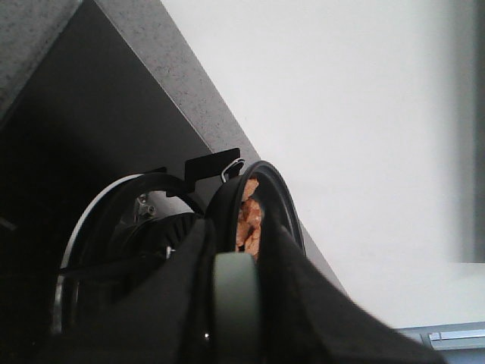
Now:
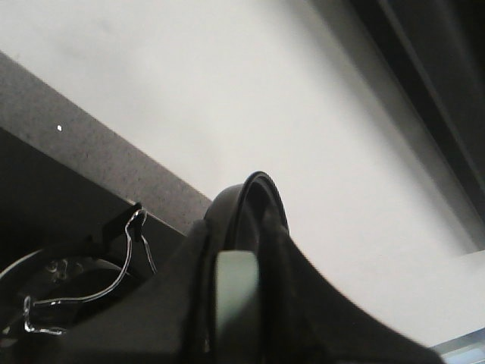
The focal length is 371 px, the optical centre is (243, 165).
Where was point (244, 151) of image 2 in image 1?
[314, 114]
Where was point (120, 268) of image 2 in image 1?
[194, 211]
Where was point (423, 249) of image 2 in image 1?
[427, 249]
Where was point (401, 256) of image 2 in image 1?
[404, 249]
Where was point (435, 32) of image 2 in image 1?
out of view
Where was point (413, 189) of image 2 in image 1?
[451, 195]
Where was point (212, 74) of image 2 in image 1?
[324, 24]
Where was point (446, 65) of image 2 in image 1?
out of view
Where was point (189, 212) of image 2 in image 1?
hidden
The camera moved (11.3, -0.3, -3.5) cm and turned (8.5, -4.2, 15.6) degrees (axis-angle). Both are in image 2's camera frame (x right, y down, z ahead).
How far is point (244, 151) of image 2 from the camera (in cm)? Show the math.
Match in image 1: (314, 114)
Lens distortion: small
With the camera's turn undone = (314, 114) rotated by (-8.5, 4.2, -15.6) degrees = (332, 147)
Shift in x = 332 − 244 = 88 px
Pixels from centre = 332 − 243 = 89 px
Depth = (focal length × move right − pixels from centre × move ahead) ÷ shift = (371 × 11.3 − 89 × (-3.5)) ÷ 88 = (4192.3 − (-311.5)) ÷ 88 = 4503.8 ÷ 88 = 51.2 cm
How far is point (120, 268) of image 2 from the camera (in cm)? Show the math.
Match in image 1: (194, 211)
Lens distortion: small
With the camera's turn undone = (194, 211) rotated by (-8.5, 4.2, -15.6) degrees = (242, 276)
Shift in x = 242 − 120 = 122 px
Pixels from centre = 242 − 243 = -1 px
Depth = (focal length × move right − pixels from centre × move ahead) ÷ shift = (371 × 11.3 − (-1) × (-3.5)) ÷ 122 = (4192.3 − 3.5) ÷ 122 = 4188.8 ÷ 122 = 34.3 cm
